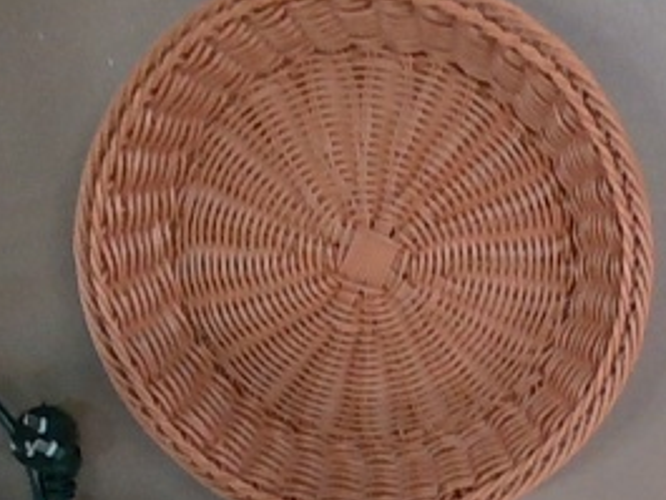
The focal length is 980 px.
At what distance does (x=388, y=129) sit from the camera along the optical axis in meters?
0.527

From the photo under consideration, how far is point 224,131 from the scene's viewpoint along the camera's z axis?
1.782 feet

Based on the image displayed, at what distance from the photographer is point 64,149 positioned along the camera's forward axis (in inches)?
22.62

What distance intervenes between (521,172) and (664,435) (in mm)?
177

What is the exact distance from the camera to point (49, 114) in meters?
0.573

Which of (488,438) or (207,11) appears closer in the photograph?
(207,11)

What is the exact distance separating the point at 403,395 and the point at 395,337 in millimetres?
34

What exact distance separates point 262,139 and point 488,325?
0.156 meters

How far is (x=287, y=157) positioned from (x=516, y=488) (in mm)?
214

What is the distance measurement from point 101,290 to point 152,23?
0.475 ft

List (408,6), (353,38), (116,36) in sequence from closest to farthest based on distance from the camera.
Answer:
(408,6), (353,38), (116,36)

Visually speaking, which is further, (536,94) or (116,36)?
(116,36)

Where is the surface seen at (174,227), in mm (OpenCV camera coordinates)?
(-84, -10, 557)

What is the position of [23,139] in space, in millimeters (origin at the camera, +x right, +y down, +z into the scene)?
(-165, -57, 578)

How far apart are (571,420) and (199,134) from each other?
247 mm

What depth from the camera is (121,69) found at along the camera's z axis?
0.563 m

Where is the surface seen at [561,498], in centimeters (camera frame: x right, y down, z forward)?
(13.6, 14.8, 55.8)

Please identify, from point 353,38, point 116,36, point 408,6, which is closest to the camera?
point 408,6

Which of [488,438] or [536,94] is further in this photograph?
[488,438]

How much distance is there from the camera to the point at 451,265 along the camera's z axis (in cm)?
53.1

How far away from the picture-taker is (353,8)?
1.632 ft

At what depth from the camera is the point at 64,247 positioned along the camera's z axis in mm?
583

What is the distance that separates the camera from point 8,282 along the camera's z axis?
1.940 feet
